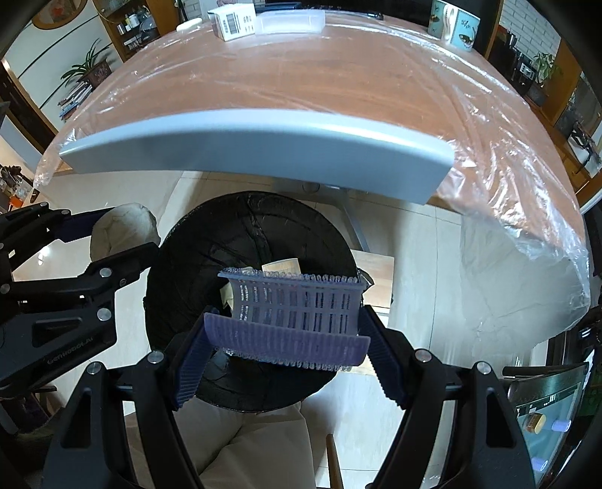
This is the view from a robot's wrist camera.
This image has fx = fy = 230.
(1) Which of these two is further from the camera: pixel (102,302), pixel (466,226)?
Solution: Pixel (466,226).
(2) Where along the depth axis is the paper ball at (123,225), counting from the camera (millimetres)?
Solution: About 125 mm.
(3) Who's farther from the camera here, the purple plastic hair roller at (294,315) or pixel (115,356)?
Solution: Pixel (115,356).
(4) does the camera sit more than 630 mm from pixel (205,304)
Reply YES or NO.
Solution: NO.
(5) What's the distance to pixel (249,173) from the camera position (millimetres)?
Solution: About 118 mm.
